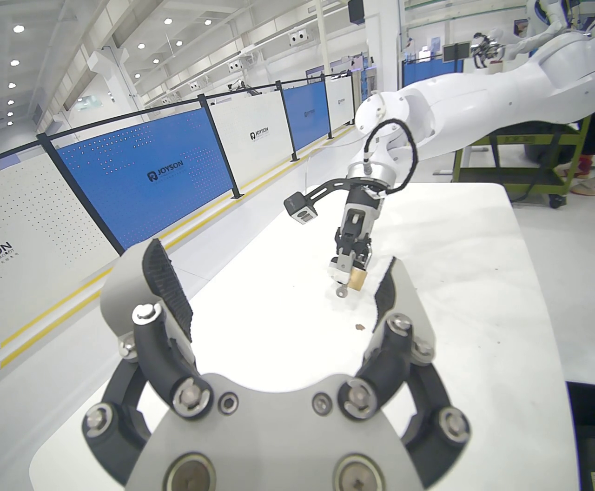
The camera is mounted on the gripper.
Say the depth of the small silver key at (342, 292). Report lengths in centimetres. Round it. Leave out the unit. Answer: 36
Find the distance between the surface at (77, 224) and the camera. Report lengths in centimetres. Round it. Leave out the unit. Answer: 161
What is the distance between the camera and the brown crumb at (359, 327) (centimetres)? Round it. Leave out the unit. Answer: 34
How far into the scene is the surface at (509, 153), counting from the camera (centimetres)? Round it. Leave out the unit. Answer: 203
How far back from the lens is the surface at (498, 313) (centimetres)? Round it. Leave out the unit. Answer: 30
